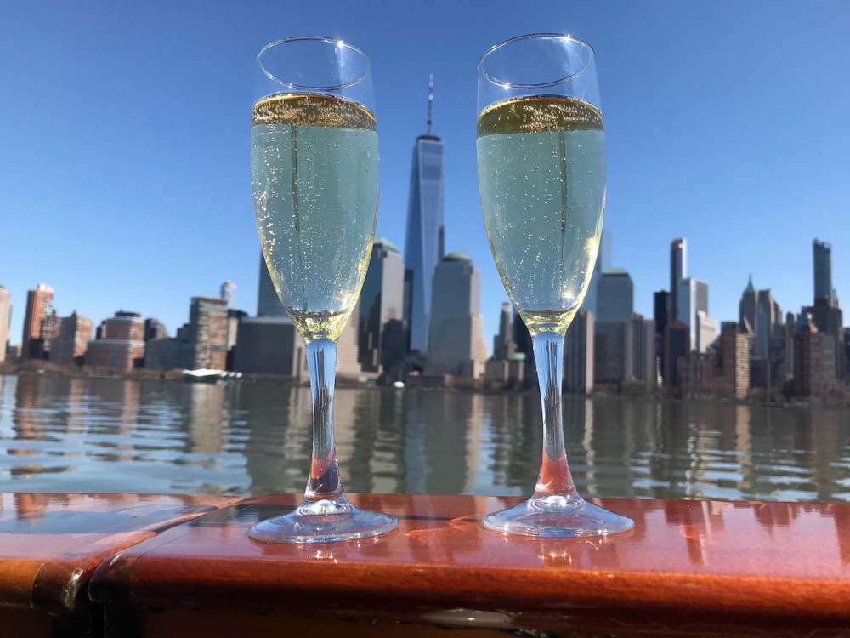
Input: Judge whether the glass stem at column 552, row 417 lies more than 0.25 metres away from the camera. Yes or no?
Output: yes
Input: How far from the camera would you say the glass base at column 558, row 518 is?
Output: It's 0.354 metres away.
Input: The glass rim at column 314, row 39 is how far from the glass base at column 558, row 518?
Output: Straight line: 0.225 metres.
Input: What's the distance to the champagne flute at column 317, row 240 from the camera position?
Output: 0.386 metres, roughly.
Input: Depth to the glass rim at column 314, row 39, please.
Output: Roughly 0.400 metres from the viewpoint.
